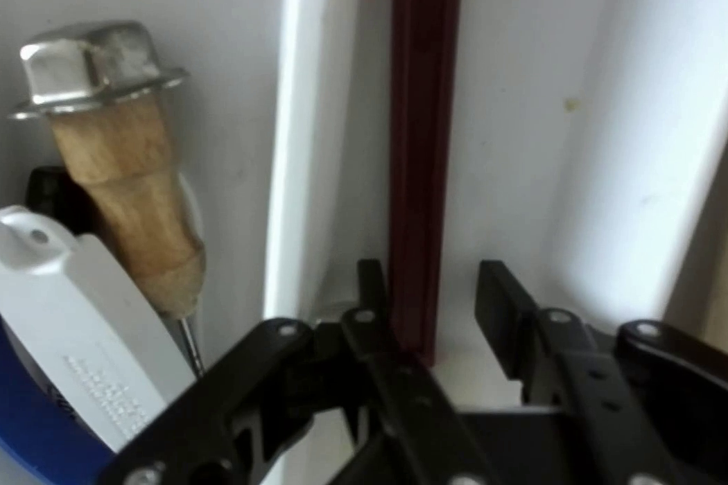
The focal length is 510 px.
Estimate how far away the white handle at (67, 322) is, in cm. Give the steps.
Actual size ≈ 3.2 cm
Opposite edges: (29, 352), (128, 276)
Size in the image = √((128 − 29)² + (352 − 276)²) = 125 px
Distance = focal length × actual size ÷ size in the image = 510 × 3.2 ÷ 125 = 13.1 cm
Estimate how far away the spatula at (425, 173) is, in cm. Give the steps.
Actual size ≈ 1.7 cm
Opposite edges: (390, 171), (446, 175)
Size in the image = √((446 − 390)² + (175 − 171)²) = 56 px
Distance = focal length × actual size ÷ size in the image = 510 × 1.7 ÷ 56 = 15.5 cm
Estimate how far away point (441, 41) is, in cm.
14.3
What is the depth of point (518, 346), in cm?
13.2
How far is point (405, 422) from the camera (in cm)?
8.2
